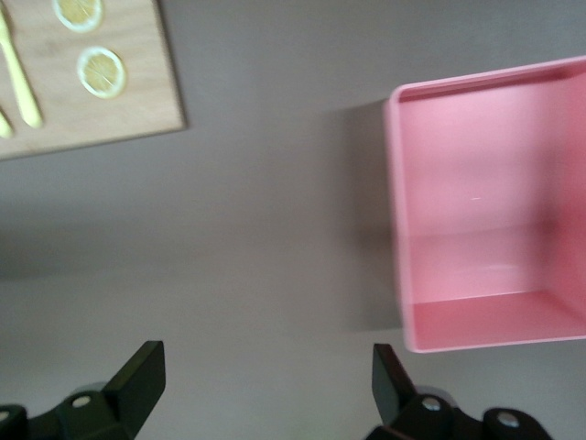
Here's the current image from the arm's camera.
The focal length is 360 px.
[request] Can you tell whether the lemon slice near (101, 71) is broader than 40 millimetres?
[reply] yep
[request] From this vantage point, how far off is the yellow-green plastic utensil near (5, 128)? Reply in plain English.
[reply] The distance from the camera to the yellow-green plastic utensil near (5, 128) comes out to 472 millimetres.
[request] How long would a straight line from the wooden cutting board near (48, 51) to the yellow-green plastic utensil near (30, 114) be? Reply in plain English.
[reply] The wooden cutting board near (48, 51) and the yellow-green plastic utensil near (30, 114) are 85 millimetres apart.
